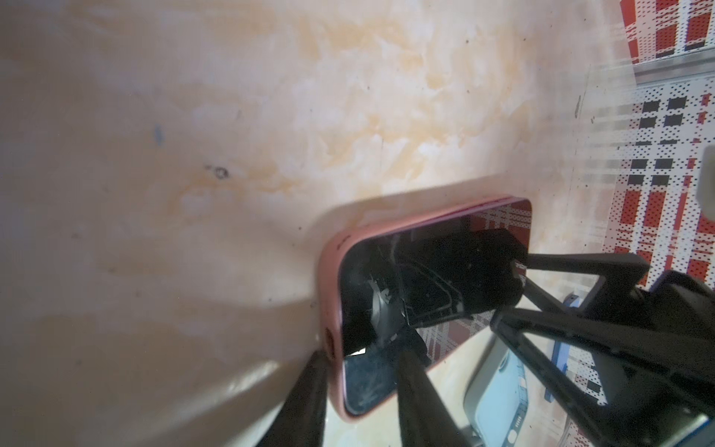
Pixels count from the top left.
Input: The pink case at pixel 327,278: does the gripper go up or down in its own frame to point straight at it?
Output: up
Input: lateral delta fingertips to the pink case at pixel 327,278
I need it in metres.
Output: 0.011 metres to the left
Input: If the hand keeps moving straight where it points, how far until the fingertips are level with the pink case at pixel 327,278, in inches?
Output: 0.4 inches
